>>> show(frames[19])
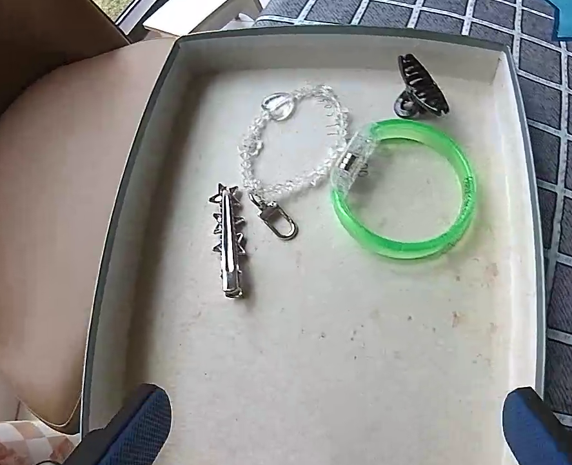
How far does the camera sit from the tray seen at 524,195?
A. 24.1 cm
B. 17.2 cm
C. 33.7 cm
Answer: B
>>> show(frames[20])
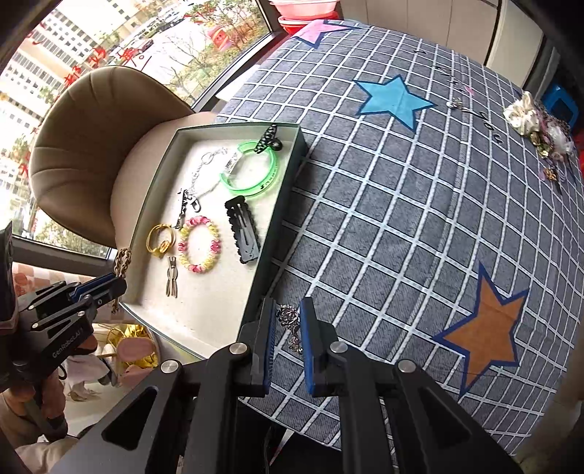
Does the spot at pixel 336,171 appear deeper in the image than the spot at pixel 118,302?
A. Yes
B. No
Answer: A
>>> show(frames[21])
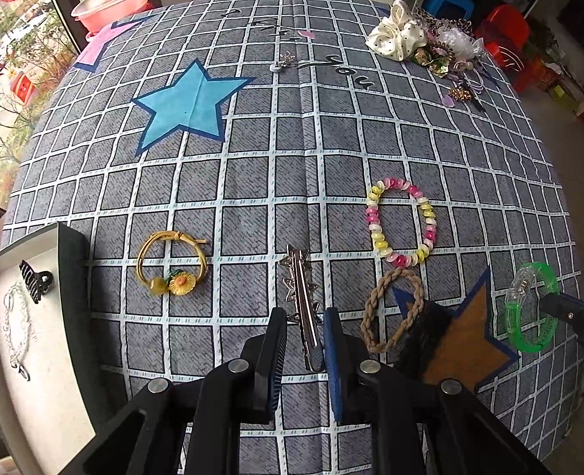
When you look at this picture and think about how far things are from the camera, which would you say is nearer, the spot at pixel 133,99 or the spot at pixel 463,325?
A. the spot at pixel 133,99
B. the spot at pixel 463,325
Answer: B
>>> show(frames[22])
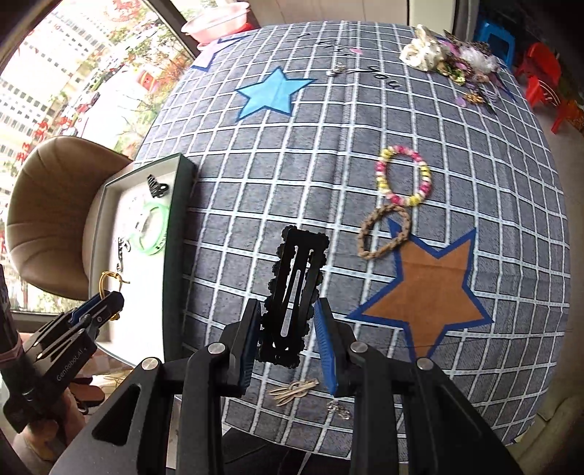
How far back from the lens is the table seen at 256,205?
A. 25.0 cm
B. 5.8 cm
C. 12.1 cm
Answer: A
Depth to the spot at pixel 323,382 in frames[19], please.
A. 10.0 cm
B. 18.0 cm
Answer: B
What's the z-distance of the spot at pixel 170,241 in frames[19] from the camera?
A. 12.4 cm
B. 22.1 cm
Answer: B
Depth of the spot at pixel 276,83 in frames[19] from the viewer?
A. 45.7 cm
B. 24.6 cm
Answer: B
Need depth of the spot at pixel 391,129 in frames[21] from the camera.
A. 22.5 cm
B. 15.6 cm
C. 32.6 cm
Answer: A
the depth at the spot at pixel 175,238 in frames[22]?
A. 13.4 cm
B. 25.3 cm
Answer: B
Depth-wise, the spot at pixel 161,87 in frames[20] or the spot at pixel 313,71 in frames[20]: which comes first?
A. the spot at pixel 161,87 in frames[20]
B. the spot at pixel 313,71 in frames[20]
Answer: B
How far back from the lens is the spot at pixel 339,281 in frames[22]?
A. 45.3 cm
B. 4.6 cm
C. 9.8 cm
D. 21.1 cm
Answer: D
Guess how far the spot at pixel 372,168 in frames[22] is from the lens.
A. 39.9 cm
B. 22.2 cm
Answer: B
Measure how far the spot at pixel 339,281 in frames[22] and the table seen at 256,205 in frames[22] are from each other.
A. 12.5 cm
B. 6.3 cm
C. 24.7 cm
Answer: A
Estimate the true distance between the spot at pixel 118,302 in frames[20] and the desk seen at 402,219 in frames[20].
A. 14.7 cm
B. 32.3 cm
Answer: B
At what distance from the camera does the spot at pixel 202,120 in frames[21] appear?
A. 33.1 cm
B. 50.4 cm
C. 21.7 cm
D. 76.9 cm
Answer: C
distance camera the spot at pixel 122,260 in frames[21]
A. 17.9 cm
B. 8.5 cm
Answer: A
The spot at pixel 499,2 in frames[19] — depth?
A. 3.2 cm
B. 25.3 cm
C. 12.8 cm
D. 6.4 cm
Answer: B
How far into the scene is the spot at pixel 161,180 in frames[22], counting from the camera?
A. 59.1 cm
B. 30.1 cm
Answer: B
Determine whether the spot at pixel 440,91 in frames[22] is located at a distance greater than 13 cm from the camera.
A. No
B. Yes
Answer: B
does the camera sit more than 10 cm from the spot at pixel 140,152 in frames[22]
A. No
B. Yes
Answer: B
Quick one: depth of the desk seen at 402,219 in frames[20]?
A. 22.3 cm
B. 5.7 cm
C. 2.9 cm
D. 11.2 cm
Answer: A
